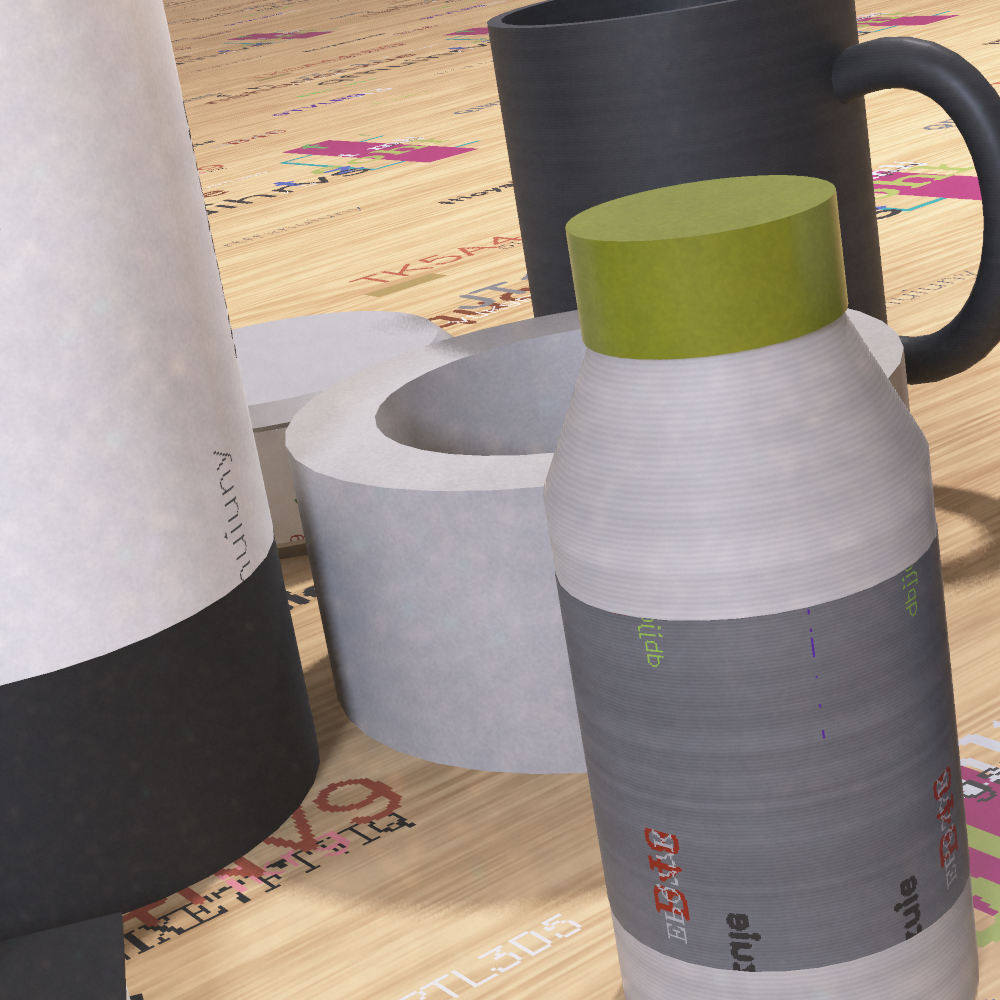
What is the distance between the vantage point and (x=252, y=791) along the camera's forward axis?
0.310m

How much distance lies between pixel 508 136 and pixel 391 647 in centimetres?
13.7

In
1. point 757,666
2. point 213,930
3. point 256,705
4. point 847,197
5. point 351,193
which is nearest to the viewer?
point 757,666

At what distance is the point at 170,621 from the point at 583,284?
0.102m

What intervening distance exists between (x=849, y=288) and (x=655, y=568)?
208mm

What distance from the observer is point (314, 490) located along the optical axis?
330mm

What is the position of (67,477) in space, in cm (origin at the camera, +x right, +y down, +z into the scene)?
(-6.0, -0.3, 27.9)

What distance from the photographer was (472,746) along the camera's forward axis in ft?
1.057

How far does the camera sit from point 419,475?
1.036 ft

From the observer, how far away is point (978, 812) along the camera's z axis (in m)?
0.285

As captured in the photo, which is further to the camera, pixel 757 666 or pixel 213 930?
pixel 213 930

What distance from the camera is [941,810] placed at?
0.231 metres

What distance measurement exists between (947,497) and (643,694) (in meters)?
0.198

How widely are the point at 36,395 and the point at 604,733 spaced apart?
96 millimetres

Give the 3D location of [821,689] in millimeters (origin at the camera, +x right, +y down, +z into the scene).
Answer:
(35, 21, 218)

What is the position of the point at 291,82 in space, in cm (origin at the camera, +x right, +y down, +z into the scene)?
(-13.7, -27.3, 131.8)

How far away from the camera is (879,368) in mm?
226

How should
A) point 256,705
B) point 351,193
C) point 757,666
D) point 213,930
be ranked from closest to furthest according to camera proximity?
point 757,666 < point 213,930 < point 256,705 < point 351,193

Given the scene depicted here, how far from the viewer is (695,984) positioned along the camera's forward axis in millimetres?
234

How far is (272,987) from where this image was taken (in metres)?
0.272
